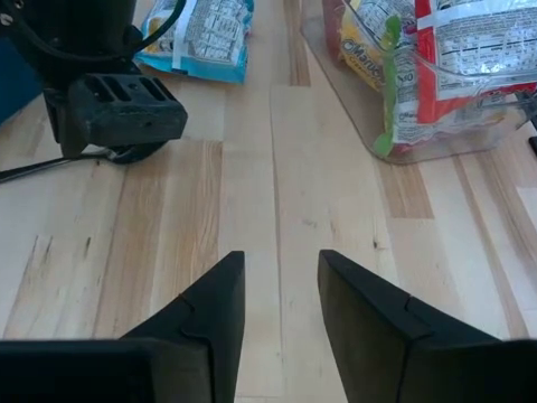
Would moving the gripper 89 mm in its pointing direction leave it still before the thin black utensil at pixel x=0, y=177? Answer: Yes.
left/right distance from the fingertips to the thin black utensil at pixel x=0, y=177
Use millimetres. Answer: Left: 212 mm.
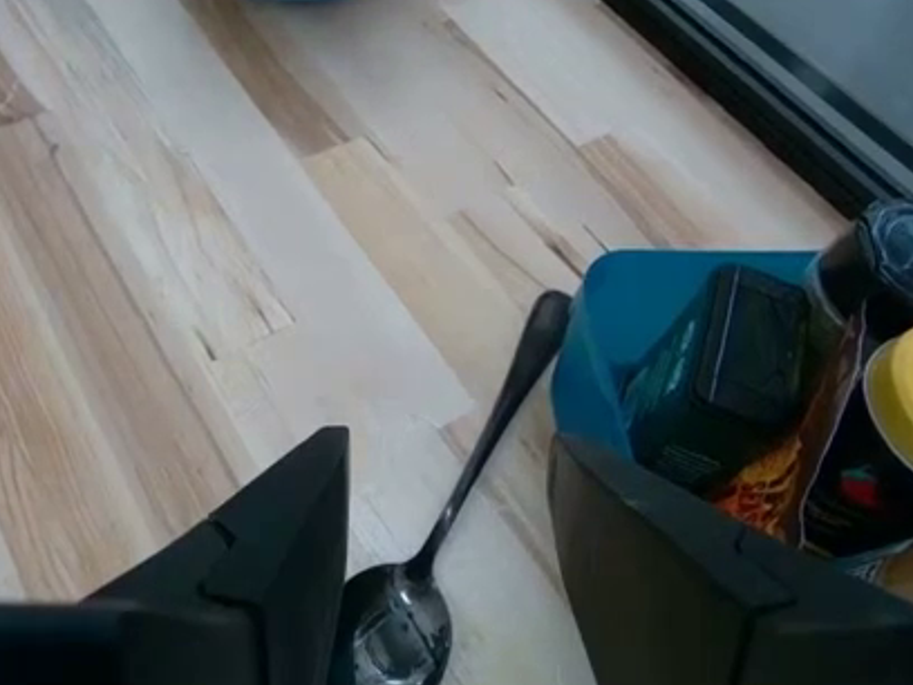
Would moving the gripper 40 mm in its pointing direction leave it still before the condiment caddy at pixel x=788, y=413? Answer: Yes.
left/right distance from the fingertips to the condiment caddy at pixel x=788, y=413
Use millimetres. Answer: Right: 107 mm.
